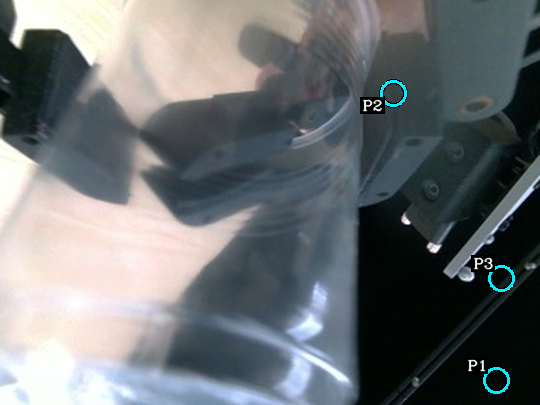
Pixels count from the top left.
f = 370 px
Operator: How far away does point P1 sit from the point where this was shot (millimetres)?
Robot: Roughly 920 millimetres from the viewpoint.
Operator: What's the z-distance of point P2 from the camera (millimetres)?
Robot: That's 72 millimetres.
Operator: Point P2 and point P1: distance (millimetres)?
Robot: Roughly 1118 millimetres in a straight line.
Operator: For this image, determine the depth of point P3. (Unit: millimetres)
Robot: Close to 892 millimetres.
